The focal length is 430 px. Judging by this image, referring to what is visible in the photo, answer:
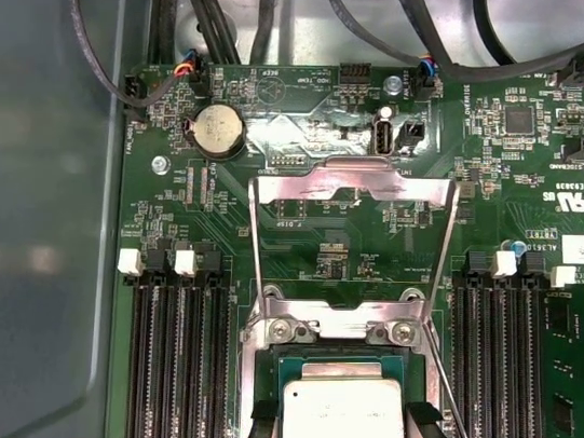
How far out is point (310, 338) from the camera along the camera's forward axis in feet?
0.53

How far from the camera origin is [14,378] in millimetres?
119

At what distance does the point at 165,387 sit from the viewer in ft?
0.53

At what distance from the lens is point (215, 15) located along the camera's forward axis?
0.20 metres

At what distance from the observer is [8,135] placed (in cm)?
11.9

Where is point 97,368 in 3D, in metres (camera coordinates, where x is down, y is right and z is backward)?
(0.057, -0.073, -0.161)

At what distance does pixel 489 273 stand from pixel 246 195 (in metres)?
0.10

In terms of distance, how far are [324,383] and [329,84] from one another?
11.8 centimetres

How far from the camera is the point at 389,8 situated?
19.8cm

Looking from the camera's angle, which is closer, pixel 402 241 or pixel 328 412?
pixel 328 412

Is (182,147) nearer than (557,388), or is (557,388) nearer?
(557,388)

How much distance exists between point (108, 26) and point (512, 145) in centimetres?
16.7

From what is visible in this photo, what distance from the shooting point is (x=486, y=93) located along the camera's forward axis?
17.5 centimetres

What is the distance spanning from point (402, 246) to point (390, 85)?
67 mm

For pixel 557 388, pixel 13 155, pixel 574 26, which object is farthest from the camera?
pixel 574 26

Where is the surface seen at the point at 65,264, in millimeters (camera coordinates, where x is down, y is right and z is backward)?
(15, -75, -144)

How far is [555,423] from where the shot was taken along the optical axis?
0.14 m

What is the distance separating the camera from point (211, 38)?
0.640 ft

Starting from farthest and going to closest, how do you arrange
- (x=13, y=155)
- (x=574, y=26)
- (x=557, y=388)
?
(x=574, y=26) > (x=557, y=388) > (x=13, y=155)

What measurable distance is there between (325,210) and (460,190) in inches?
2.15

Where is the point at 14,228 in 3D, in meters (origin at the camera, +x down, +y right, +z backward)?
(0.003, -0.077, -0.121)

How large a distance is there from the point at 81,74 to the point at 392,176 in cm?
12.0

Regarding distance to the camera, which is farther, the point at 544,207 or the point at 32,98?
the point at 544,207
